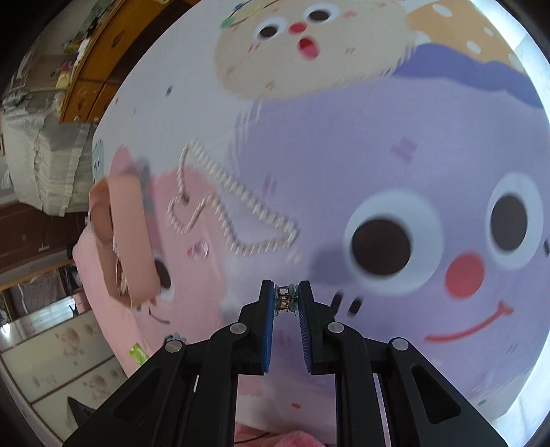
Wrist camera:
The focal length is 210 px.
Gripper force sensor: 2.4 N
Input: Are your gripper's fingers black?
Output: Yes, they are black.
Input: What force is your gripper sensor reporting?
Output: My gripper force sensor is reporting 2.4 N.
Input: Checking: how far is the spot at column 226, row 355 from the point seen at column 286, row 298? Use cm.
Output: 6.8 centimetres.
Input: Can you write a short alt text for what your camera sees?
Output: A black two-fingered gripper hovers over a colourful cartoon-print surface with a beaded strand and a pink container on it.
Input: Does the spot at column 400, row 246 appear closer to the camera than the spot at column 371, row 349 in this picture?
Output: Nope.
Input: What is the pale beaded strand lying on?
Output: The beaded strand is lying on the surface printed with cartoon faces.
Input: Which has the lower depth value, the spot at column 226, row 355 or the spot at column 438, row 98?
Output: The spot at column 226, row 355.
